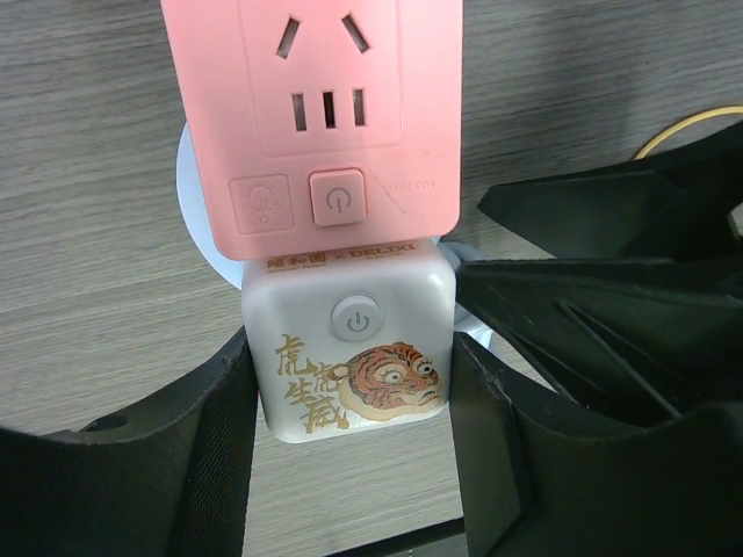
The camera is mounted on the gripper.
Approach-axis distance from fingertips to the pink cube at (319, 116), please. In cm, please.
0.6 centimetres.
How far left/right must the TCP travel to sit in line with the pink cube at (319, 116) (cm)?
0.8 centimetres to the left.
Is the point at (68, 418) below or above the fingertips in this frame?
Below.
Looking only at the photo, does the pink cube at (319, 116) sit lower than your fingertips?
No.
